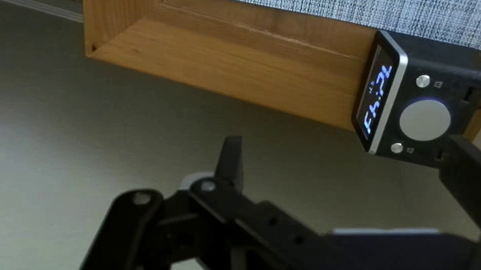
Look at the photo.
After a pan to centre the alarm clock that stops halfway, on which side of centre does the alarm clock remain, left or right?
Right.
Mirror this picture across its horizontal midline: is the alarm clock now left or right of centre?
Right.
